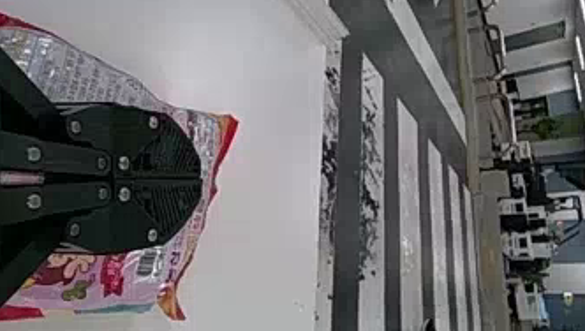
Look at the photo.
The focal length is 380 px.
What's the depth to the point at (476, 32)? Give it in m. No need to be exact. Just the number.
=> 7.6
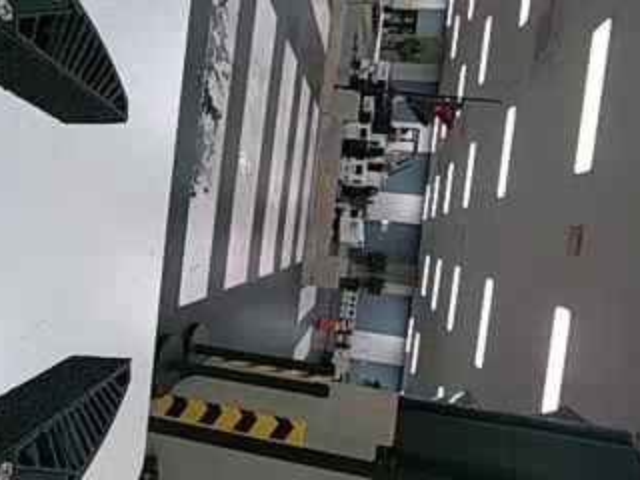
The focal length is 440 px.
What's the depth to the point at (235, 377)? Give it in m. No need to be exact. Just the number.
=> 2.2
